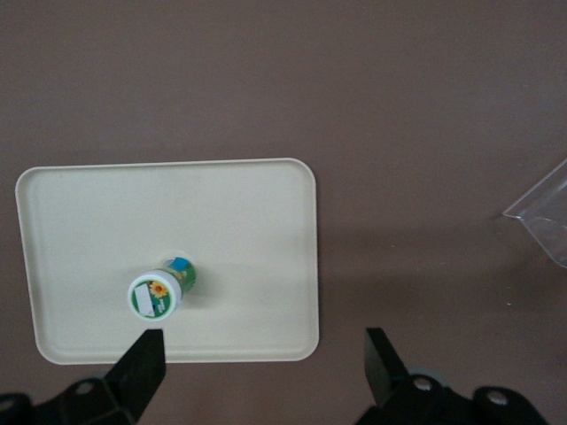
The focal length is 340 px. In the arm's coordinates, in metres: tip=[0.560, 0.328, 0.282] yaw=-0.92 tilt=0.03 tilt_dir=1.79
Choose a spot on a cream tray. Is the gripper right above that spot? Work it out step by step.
Cream tray: at (248, 204)
Spot straight below the gripper: (287, 228)
Gap right in the image ≈ -0.049 m
Gap up in the image ≈ 0.033 m
Image right, in the arm's axes = (cos(yaw), sin(yaw)) = (cos(-0.92), sin(-0.92)) = (0.606, -0.796)
Image up, in the arm's axes = (-sin(yaw), cos(yaw)) = (0.796, 0.606)
Move = gap right · image right + gap up · image up = -0.049 · (0.606, -0.796) + 0.033 · (0.796, 0.606) = (-0.003, 0.059) m
Goal = tip + move = (0.560, 0.328) + (-0.003, 0.059) = (0.557, 0.387) m
Distance to move = √((-0.003)² + 0.059²) = 0.059 m
Lined up (within 0.02 m)? 0.059 ≥ 0.02, so no
